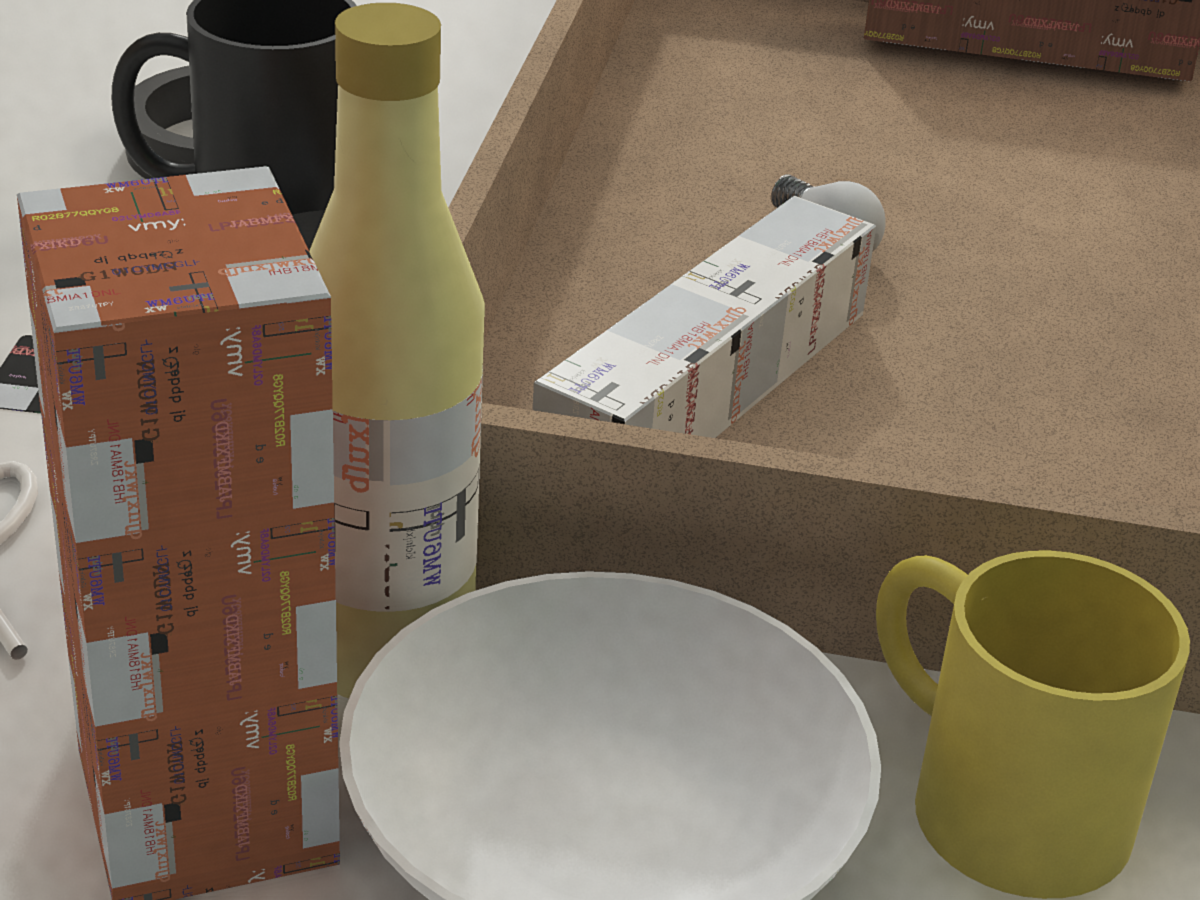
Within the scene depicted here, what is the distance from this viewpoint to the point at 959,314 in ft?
3.05

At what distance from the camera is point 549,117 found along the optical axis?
3.175ft

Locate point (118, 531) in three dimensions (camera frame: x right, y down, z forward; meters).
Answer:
(-0.125, 0.021, 0.543)

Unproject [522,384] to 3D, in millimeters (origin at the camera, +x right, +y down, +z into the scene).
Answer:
(-32, -27, 862)

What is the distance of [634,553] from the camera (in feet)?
2.39

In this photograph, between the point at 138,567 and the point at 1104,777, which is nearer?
the point at 138,567

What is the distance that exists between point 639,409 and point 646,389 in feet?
0.04

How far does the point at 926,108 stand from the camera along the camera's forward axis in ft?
3.62

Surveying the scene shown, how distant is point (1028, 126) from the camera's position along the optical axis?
3.587 feet

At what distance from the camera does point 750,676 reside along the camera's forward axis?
69.0cm

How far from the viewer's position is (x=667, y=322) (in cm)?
82.1

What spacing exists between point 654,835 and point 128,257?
0.25 metres

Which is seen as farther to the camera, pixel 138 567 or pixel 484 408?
pixel 484 408

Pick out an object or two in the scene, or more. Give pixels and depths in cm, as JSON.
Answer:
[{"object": "box", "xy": [192, 522], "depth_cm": 55.0}, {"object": "mug", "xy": [1024, 743], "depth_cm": 61.5}]

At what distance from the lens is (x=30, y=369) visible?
85.4 centimetres

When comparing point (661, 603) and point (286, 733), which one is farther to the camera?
point (661, 603)

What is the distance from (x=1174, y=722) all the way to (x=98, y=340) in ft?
1.31
